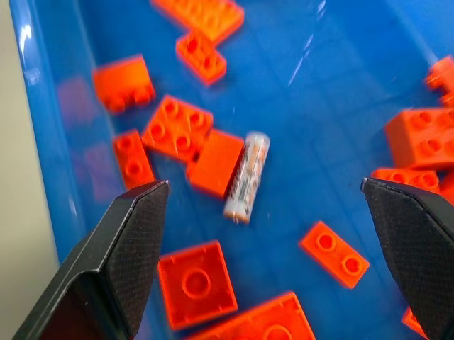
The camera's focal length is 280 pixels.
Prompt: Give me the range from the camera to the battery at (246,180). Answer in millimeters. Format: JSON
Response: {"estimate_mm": 151}

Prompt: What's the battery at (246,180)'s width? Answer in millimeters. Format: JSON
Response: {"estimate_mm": 14}

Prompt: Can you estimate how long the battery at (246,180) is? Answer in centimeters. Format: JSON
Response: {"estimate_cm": 5.3}

